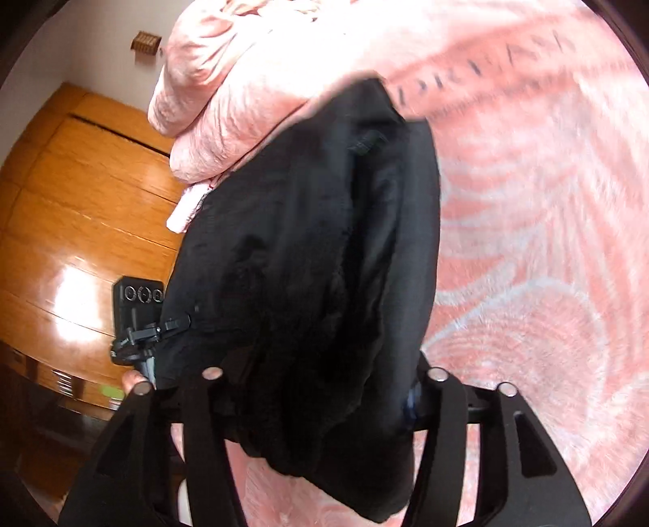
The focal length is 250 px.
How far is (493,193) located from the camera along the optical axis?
0.11 meters

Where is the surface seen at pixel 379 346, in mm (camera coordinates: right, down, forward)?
(19, 29, 85)

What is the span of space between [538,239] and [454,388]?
8.4 cm

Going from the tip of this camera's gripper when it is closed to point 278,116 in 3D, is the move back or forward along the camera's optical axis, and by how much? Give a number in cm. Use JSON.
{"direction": "forward", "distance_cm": 27.7}

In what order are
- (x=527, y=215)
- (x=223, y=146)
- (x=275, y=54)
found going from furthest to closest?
1. (x=223, y=146)
2. (x=275, y=54)
3. (x=527, y=215)

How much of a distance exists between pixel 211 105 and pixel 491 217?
0.58m

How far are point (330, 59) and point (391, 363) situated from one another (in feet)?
1.70

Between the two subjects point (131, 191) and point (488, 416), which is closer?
point (488, 416)

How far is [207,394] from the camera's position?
0.207 feet

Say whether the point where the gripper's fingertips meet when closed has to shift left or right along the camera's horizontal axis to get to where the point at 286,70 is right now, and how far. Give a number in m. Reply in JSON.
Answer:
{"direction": "left", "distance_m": 0.071}

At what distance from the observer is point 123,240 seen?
1.42 meters

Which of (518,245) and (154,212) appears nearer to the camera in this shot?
(518,245)

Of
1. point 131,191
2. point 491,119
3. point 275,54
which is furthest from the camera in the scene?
point 131,191

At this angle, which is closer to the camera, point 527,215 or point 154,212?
point 527,215

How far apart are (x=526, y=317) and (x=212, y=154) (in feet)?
2.17

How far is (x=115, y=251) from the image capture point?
136.4 cm

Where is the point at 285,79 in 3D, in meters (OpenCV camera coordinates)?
(-0.070, -0.324, 0.338)

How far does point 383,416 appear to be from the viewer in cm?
7.3

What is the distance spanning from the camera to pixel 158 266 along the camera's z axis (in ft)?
5.29

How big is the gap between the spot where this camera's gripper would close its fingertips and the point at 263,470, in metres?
0.18

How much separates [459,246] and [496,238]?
2.2 centimetres

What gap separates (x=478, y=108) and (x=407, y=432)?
7.80 inches

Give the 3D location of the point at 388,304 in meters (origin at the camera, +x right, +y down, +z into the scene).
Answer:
(0.023, 0.014, 0.089)

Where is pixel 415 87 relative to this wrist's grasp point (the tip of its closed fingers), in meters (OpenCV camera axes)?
(0.085, -0.207, 0.052)

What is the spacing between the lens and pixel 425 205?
0.10m

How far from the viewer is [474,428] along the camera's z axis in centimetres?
8.4

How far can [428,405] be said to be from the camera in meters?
0.07
